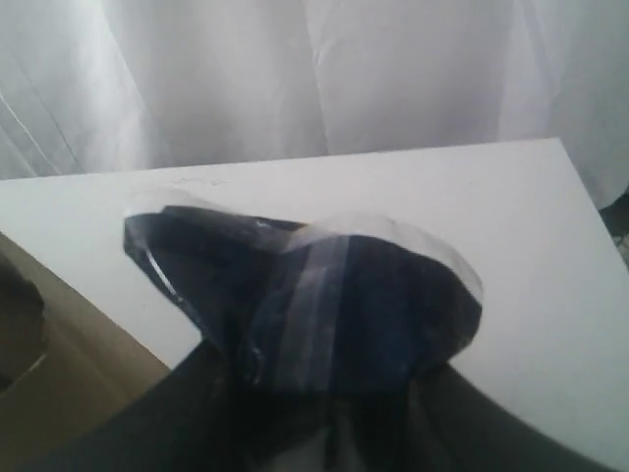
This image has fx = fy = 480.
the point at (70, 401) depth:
21.8 centimeters
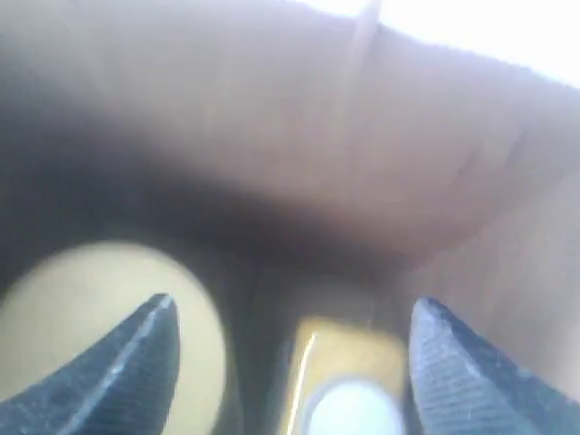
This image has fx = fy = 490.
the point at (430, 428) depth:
10.6 centimeters
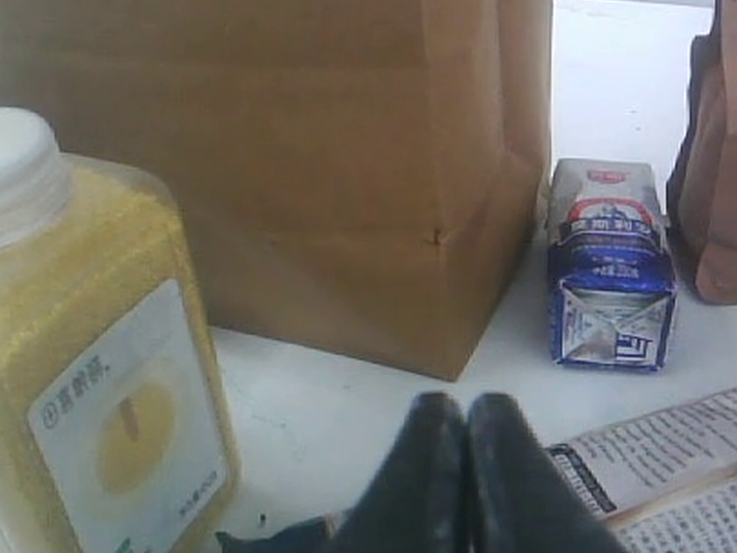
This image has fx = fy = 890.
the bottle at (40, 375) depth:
23.4 centimeters
